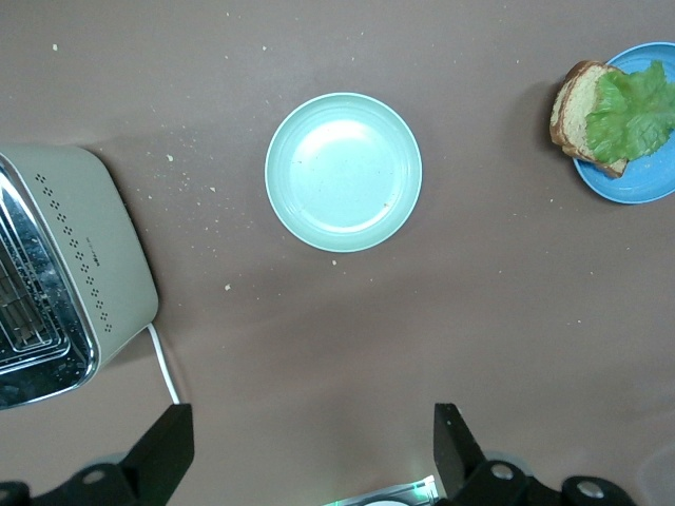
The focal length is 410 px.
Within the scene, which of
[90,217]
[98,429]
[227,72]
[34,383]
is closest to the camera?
[34,383]

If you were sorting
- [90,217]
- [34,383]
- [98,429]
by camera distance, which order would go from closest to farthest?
[34,383], [90,217], [98,429]

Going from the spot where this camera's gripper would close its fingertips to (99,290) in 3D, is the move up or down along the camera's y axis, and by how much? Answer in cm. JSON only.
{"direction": "up", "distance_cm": 2.9}

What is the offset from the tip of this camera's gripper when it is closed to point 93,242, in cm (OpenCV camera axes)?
(-24.9, -7.8, 26.1)

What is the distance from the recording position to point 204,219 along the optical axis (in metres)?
0.542

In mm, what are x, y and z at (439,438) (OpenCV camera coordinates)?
(34, 62, 141)

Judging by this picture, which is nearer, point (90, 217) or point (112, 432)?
point (90, 217)

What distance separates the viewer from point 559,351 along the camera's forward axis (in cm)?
61.5

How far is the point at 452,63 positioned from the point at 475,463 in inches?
20.14

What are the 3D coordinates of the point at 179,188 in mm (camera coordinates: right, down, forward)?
(-210, -90, 530)

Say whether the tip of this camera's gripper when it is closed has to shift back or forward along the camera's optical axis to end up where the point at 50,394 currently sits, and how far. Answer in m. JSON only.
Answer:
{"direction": "forward", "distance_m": 0.230}

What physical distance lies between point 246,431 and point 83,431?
23.9cm

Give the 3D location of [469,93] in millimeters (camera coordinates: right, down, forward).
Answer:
(166, -211, 522)

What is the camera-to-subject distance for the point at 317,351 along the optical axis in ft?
1.949

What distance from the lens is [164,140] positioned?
515 millimetres

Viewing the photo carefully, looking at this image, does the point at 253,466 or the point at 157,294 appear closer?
the point at 157,294

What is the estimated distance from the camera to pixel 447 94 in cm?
52.1

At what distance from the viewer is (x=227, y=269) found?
55.9cm

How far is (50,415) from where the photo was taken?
23.38 inches

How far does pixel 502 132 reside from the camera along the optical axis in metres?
0.536

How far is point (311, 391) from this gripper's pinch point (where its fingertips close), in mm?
466

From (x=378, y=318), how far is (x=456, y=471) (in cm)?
46.8

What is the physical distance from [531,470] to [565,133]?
1.733ft

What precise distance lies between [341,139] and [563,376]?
1.610 feet

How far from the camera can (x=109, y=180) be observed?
1.640 ft

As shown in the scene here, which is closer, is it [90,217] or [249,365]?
[90,217]

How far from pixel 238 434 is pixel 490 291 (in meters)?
0.434
